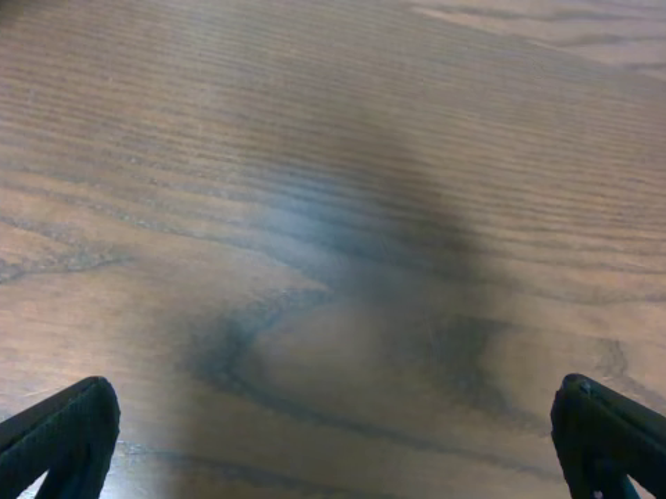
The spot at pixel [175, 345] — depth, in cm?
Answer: 16.5 cm.
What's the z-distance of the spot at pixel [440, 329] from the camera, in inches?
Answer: 7.4 in.
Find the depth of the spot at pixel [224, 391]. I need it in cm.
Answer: 16.3 cm.
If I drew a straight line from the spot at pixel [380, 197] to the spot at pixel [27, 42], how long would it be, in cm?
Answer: 17.5 cm.
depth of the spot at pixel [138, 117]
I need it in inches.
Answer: 7.8 in.
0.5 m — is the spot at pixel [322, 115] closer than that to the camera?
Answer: Yep.
